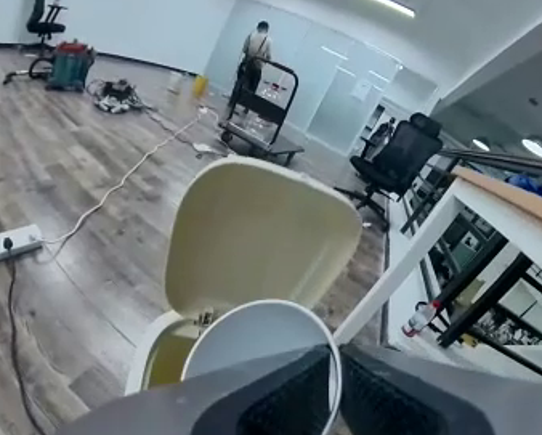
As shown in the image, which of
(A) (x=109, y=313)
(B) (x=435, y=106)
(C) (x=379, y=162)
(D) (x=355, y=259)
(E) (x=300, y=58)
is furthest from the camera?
(E) (x=300, y=58)

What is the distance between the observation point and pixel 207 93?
14.317 feet

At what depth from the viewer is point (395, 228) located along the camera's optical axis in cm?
206.7

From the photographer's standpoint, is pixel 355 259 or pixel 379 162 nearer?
pixel 355 259

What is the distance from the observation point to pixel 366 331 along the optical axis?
3.144ft

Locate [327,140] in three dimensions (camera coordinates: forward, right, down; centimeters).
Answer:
(516.6, 122.1, -173.5)

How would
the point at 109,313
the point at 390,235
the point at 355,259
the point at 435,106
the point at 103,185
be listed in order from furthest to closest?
the point at 435,106, the point at 390,235, the point at 355,259, the point at 103,185, the point at 109,313

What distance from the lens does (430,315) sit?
29.72 inches

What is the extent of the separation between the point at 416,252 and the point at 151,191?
121.2 centimetres

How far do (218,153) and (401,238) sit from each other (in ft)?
5.70

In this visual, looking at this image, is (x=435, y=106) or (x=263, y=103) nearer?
(x=263, y=103)

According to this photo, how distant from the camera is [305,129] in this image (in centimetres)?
529.7

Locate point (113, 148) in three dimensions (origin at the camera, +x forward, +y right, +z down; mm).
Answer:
(1416, -986, -421)

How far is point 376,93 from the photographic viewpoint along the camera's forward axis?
4.46 metres

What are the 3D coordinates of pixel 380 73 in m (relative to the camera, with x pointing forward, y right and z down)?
(4.296, 2.152, -3.082)

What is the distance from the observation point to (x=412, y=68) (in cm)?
397.3

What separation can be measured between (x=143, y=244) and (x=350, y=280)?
40.26 inches

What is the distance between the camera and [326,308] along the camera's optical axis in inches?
40.24

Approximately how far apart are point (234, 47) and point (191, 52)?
3.405ft

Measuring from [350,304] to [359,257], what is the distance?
481 mm

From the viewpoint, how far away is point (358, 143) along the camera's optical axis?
496.8 cm

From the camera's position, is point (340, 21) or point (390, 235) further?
point (340, 21)

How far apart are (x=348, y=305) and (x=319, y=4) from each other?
6147 millimetres
